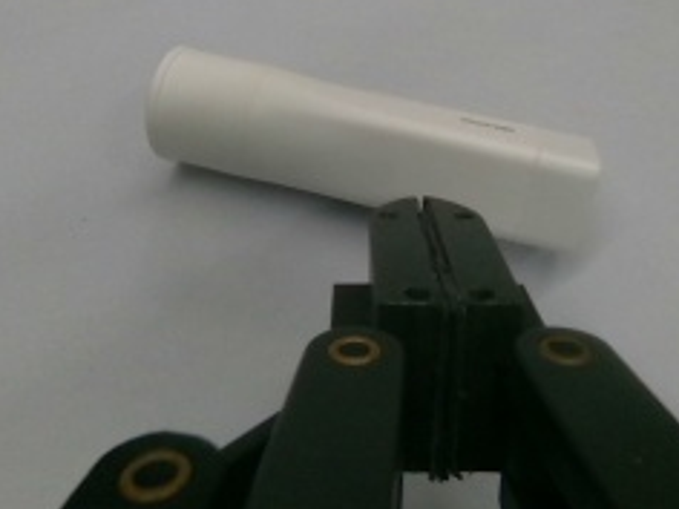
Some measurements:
- Width of the white plastic tube greater than 4 centimeters? (yes/no)
= no
- Please estimate the real-world length of the white plastic tube, taking its longest visible dimension. Answer in cm.
= 9.1
